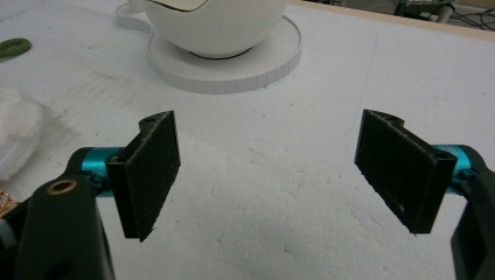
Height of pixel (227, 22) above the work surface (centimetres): 6.0
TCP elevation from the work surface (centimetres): 5.9
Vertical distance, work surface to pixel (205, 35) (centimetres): 4.8
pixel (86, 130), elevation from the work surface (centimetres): 0.0
